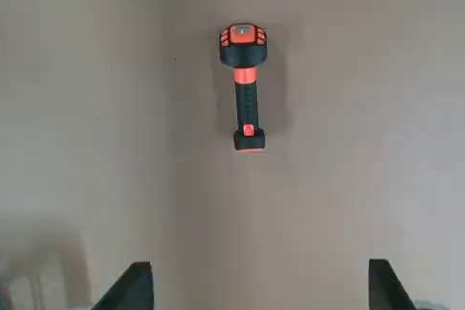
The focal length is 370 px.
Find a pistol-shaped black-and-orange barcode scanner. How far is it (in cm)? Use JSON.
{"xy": [243, 53], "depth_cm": 51.0}
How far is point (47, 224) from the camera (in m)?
0.608
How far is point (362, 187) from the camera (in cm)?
64.5
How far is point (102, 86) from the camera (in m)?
0.581
